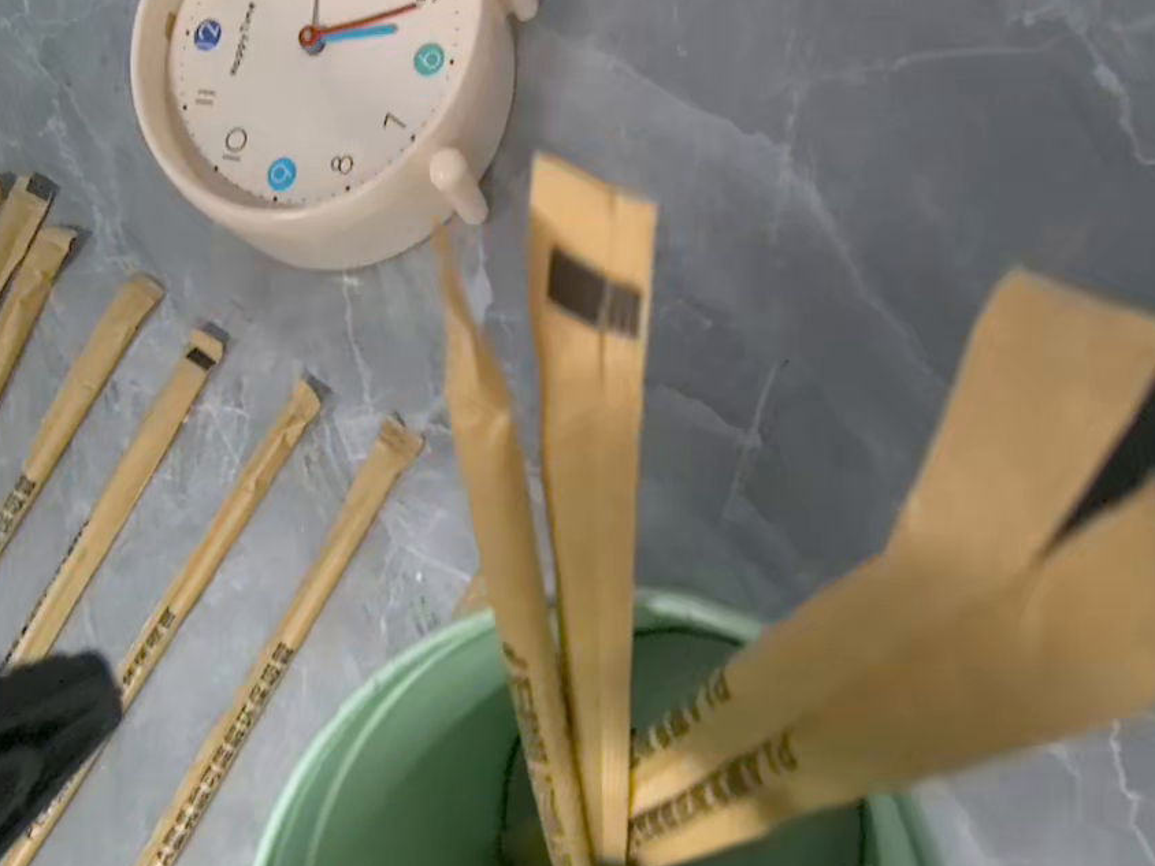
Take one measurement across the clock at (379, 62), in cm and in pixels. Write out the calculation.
Actual size: about 12.9 cm
Opposite edges: (138, 5), (510, 94)
Apparent size = sqrt((510 - 138)^2 + (94 - 5)^2) = 382 px
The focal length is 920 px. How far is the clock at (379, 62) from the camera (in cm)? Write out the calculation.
Distance from the camera = focal length * actual size / apparent size = 920 * 12.9 / 382 = 31.1 cm
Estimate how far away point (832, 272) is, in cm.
28.0
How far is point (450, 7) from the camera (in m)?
0.290
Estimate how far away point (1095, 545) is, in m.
0.078
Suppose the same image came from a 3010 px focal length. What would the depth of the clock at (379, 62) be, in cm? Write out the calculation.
Distance from the camera = focal length * actual size / apparent size = 3010 * 12.9 / 382 = 101.6 cm
